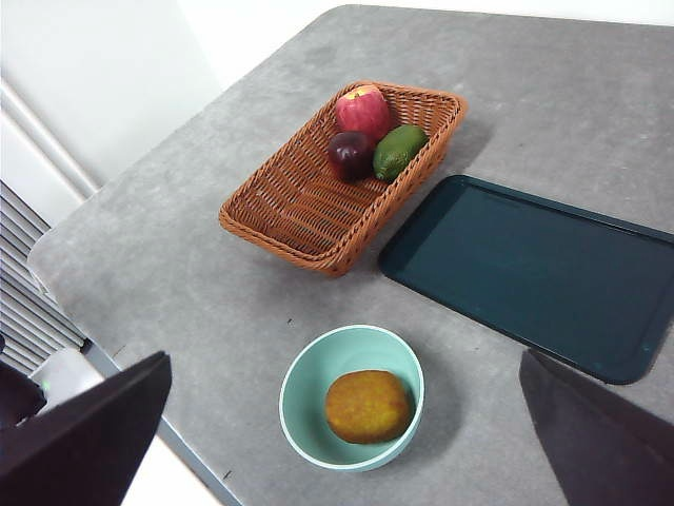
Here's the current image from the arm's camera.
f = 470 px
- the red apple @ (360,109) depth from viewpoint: 59.7 centimeters.
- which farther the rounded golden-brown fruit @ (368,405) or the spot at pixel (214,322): The spot at pixel (214,322).
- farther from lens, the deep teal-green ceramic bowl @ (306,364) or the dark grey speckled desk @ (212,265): The dark grey speckled desk.
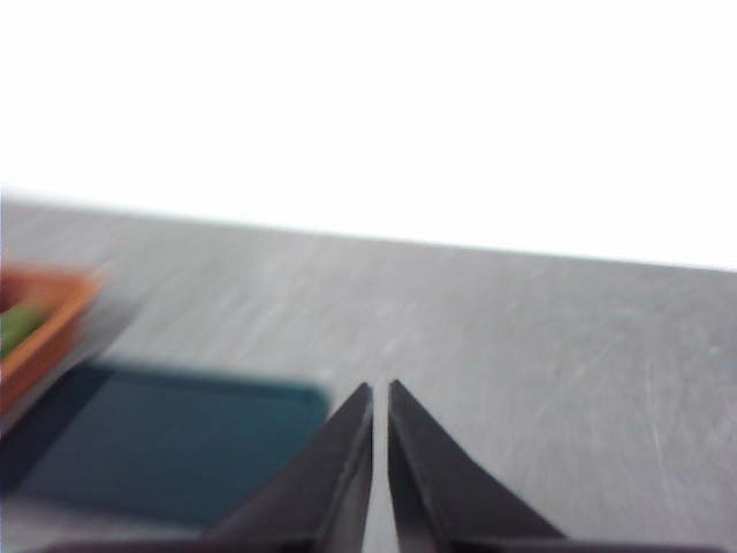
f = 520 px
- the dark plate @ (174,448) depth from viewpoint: 45.3 centimeters.
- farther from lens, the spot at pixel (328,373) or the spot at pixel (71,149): The spot at pixel (71,149).
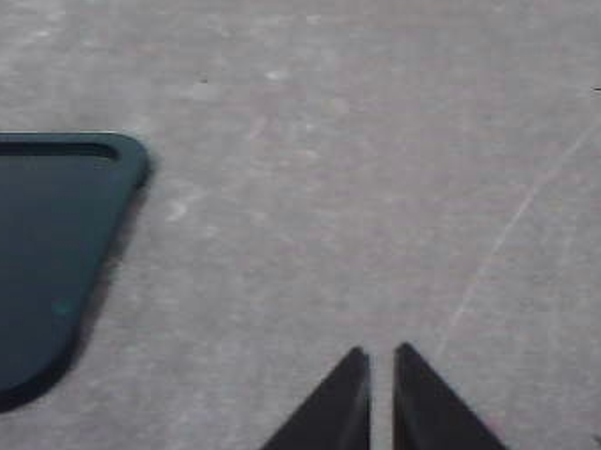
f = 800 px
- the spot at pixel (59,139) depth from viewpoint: 39.1 centimeters.
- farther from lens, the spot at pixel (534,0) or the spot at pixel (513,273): The spot at pixel (534,0).
